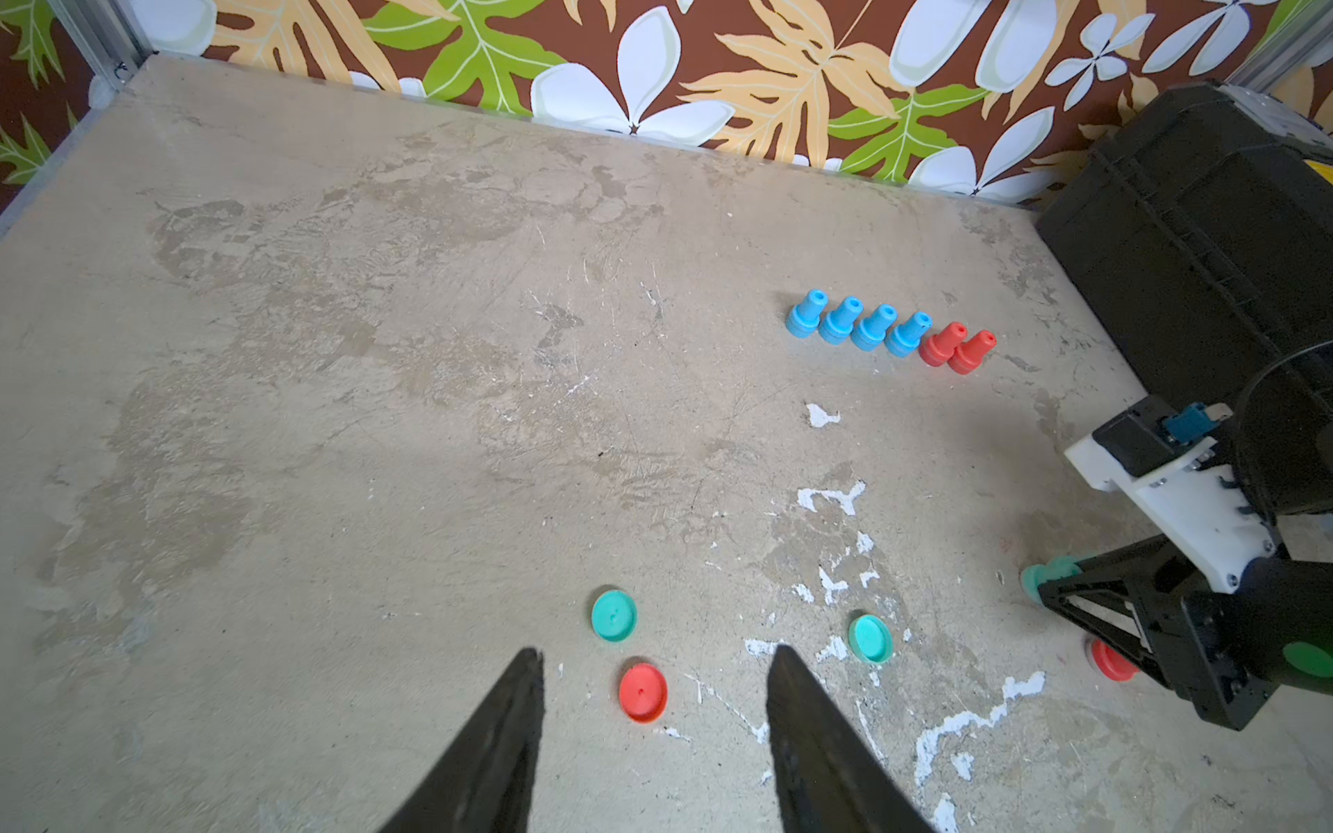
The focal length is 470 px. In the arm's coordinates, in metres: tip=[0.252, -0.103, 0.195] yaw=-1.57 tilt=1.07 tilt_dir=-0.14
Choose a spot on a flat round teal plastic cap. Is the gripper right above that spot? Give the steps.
Flat round teal plastic cap: at (613, 615)
Going straight down, the gripper lands at: (575, 714)
Offset right in the picture ≈ 0.018 m
Offset up in the picture ≈ 0.046 m
Picture right, in the arm's axes = (cos(yaw), sin(yaw)) = (cos(-1.57), sin(-1.57)) = (0.001, -1.000)
Picture up, in the arm's axes = (-sin(yaw), cos(yaw)) = (1.000, 0.001)
Move = offset right × picture right + offset up × picture up = 0.018 × (0.001, -1.000) + 0.046 × (1.000, 0.001) = (0.046, -0.018) m
Target = tip + move = (0.252, -0.103) + (0.046, -0.018) = (0.298, -0.121) m
Length of the move = √(0.046² + (-0.018)²) = 0.049 m
Lined up (within 0.02 m)? 0.049 ≥ 0.02, so no
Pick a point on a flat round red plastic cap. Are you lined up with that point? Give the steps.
Flat round red plastic cap: at (642, 691)
Going straight down, the gripper lands at: (575, 714)
Offset right in the picture ≈ 0.036 m
Offset up in the picture ≈ 0.010 m
Picture right, in the arm's axes = (cos(yaw), sin(yaw)) = (cos(-1.57), sin(-1.57)) = (0.001, -1.000)
Picture up, in the arm's axes = (-sin(yaw), cos(yaw)) = (1.000, 0.001)
Move = offset right × picture right + offset up × picture up = 0.036 × (0.001, -1.000) + 0.010 × (1.000, 0.001) = (0.010, -0.036) m
Target = tip + move = (0.252, -0.103) + (0.010, -0.036) = (0.262, -0.139) m
Length of the move = √(0.010² + (-0.036)²) = 0.037 m
Lined up (within 0.02 m)? 0.037 ≥ 0.02, so no
